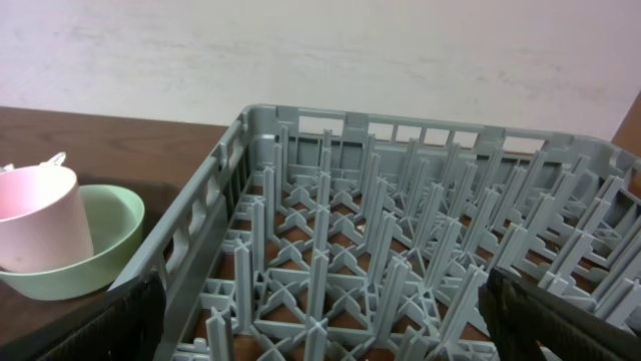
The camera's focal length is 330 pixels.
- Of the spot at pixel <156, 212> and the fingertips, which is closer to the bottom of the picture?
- The fingertips.
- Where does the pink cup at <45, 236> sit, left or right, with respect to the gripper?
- Left.
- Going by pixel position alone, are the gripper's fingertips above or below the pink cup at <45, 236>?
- Below.
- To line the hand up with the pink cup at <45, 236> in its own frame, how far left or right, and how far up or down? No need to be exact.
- Left 20 cm, down 7 cm.
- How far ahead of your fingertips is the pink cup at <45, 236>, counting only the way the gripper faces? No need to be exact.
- Around 13 cm.
